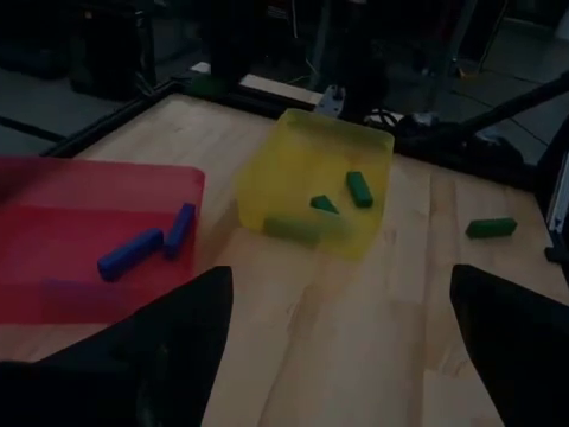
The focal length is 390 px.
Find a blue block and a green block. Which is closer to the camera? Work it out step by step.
Blue block: pixel (135, 250), depth ≈ 41.4 cm
Green block: pixel (497, 227), depth ≈ 56.5 cm
Comparison: 41.4 < 56.5
Closer: blue block
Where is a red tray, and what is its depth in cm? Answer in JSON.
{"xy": [30, 215], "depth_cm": 45.6}
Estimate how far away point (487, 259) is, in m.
0.536
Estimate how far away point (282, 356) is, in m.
0.372
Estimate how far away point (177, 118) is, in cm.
69.0
